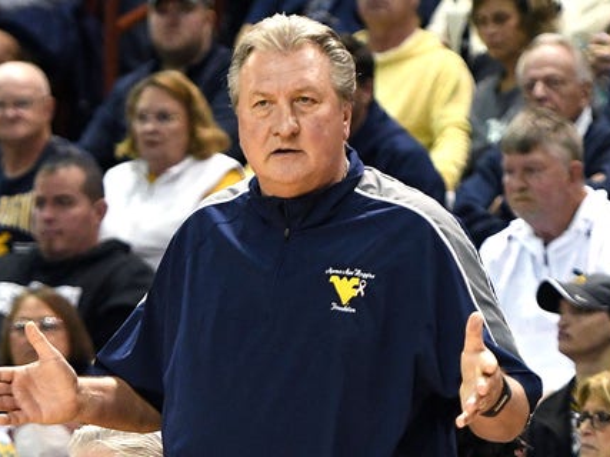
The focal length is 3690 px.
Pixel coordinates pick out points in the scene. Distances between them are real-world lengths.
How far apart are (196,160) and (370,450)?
8108 millimetres

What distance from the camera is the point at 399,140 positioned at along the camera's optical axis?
13.9 m

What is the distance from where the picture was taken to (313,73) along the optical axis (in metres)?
7.11

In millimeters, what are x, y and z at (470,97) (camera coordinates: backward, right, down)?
(-16051, 721, -569)

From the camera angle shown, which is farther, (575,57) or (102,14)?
(102,14)

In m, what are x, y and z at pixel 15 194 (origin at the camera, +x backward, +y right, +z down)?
(-15.64, -1.23, -0.14)

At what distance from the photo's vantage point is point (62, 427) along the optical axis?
37.9 feet

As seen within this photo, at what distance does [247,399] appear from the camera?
6.96m

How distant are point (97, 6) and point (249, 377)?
13318mm

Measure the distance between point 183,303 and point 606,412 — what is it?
10.8 feet

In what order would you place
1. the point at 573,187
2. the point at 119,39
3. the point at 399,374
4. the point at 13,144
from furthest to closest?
the point at 119,39 > the point at 13,144 > the point at 573,187 > the point at 399,374

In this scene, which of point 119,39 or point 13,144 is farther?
point 119,39

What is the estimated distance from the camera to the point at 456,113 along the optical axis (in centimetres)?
1584

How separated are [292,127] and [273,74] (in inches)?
5.4

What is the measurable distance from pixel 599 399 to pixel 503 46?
5.62 meters

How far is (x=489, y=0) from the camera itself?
15997mm

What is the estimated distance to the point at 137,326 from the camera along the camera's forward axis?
25.0 ft

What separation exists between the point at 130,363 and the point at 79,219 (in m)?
6.59

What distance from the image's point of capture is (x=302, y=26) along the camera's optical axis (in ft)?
23.5

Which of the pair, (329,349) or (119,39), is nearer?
(329,349)

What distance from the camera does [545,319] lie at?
1243 centimetres

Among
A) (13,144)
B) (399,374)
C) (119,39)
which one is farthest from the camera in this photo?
(119,39)

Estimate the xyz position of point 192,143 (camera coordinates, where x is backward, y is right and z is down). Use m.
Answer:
(-14.90, -0.46, -0.34)
